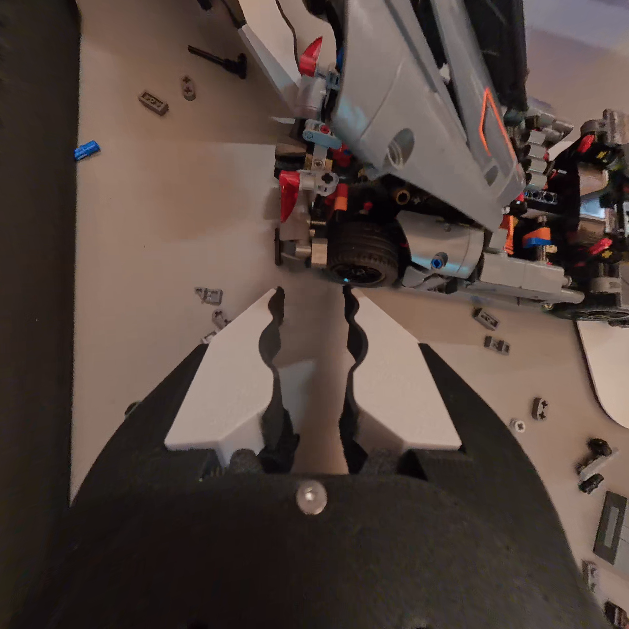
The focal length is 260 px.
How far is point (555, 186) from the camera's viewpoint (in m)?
0.16

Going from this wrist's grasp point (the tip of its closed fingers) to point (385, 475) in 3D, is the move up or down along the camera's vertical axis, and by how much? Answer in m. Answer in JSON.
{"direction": "down", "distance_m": 0.047}

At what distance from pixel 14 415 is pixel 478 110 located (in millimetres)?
220

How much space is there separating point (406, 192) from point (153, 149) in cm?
16.0

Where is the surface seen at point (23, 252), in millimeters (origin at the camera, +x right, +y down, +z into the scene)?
(-144, -31, 131)

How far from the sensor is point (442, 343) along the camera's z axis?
0.18 m

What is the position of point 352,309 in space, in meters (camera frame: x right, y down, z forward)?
(0.017, -0.002, 0.121)

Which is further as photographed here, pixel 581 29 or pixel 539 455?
pixel 581 29

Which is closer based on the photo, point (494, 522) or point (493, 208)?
point (494, 522)

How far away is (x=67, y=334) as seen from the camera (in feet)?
0.46

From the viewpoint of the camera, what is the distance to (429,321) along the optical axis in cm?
17.8

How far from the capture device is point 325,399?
159 mm

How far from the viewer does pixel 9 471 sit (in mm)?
115

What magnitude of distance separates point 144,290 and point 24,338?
5.4 cm

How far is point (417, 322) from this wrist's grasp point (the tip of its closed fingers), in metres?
0.07

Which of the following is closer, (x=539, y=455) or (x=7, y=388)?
(x=7, y=388)

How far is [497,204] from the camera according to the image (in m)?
0.11

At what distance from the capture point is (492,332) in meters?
0.18

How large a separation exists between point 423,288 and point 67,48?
0.856 ft

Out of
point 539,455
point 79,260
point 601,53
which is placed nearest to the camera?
point 79,260

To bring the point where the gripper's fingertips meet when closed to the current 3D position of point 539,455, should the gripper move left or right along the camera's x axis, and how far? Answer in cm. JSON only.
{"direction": "right", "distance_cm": 14.7}

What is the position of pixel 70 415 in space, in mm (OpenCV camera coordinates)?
(-126, 52, 137)

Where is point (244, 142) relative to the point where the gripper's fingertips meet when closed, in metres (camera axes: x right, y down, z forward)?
(-0.048, -0.102, 0.027)

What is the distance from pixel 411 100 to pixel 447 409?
3.09 inches

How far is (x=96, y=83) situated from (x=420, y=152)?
8.70 inches

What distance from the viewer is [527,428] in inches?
6.88

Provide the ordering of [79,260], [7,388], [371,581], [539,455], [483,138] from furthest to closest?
[539,455] → [79,260] → [7,388] → [483,138] → [371,581]
